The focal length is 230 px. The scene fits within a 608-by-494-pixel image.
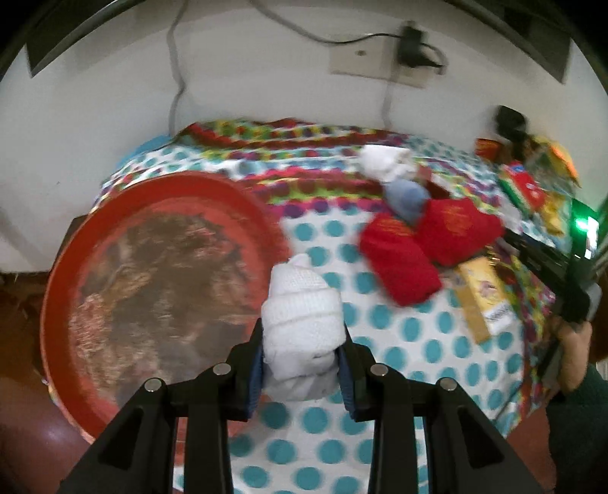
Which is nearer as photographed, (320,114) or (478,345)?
(478,345)

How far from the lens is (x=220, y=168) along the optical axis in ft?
0.981

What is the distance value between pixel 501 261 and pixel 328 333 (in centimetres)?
26.4

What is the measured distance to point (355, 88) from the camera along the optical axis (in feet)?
1.026

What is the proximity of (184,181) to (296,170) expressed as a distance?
15.4 centimetres

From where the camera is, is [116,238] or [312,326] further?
[116,238]

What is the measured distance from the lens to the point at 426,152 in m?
0.361

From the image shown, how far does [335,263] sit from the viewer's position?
23.8cm

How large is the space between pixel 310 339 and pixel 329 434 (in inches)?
5.14

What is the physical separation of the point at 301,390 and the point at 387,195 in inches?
9.57

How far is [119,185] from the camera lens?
0.278 meters

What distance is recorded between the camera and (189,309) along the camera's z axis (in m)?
0.209

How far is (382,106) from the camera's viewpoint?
339 mm

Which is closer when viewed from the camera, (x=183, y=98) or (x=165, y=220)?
(x=165, y=220)

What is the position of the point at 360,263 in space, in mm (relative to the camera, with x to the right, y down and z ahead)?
(62, 2, 239)

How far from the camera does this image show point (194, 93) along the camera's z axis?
0.299 m

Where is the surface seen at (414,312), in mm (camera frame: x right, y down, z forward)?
(115, 51, 211)
